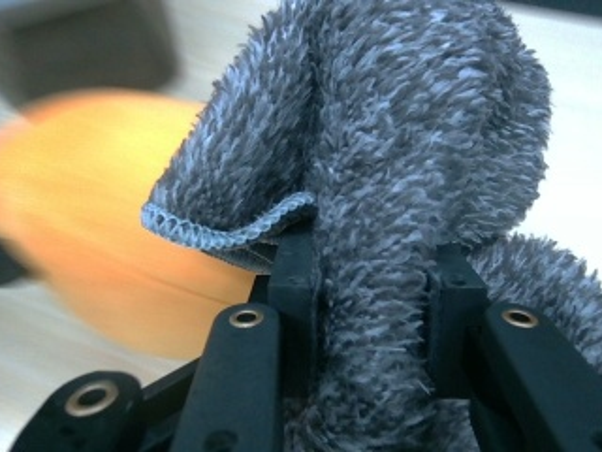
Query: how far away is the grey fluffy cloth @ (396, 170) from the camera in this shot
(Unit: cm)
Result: 7.8 cm.
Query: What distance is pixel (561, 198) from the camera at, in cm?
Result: 25.3 cm.
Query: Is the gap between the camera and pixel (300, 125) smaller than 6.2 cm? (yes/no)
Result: No.
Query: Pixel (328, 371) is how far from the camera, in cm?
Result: 7.9 cm.
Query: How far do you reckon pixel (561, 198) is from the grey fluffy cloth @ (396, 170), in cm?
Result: 23.0 cm.
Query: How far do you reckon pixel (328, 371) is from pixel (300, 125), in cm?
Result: 5.1 cm.
